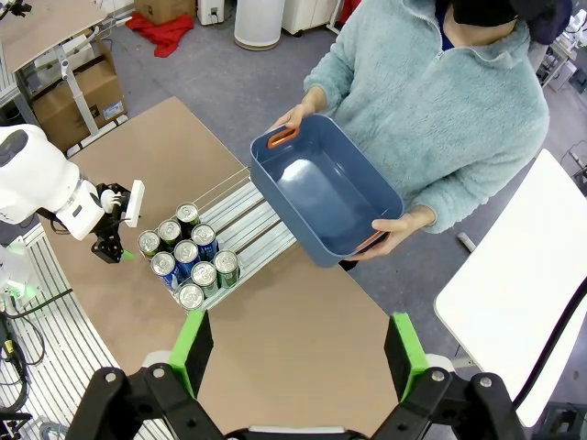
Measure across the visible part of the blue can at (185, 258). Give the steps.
Physical size ~ 4.7 cm
Opposite edges: (177, 262), (198, 254)
Size in pixels = sqrt((198 - 177)**2 + (262 - 254)**2) = 22 px
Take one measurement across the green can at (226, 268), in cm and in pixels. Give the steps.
Physical size ~ 4.8 cm
Opposite edges: (216, 271), (238, 265)
Size in pixels = sqrt((238 - 216)**2 + (271 - 265)**2) = 23 px
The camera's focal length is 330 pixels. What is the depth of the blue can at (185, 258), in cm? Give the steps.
Distance from the camera = focal length * physical size / size in pixels = 330 * 4.7 / 22 = 70.5 cm
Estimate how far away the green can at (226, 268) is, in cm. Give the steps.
Distance from the camera = focal length * physical size / size in pixels = 330 * 4.8 / 23 = 68.9 cm
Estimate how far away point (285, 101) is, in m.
2.289
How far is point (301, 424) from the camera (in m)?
0.671
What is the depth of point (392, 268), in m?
1.865
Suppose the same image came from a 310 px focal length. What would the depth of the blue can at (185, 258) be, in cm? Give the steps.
Distance from the camera = focal length * physical size / size in pixels = 310 * 4.7 / 22 = 66.2 cm
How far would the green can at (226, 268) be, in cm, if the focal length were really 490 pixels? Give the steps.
Distance from the camera = focal length * physical size / size in pixels = 490 * 4.8 / 23 = 102.3 cm
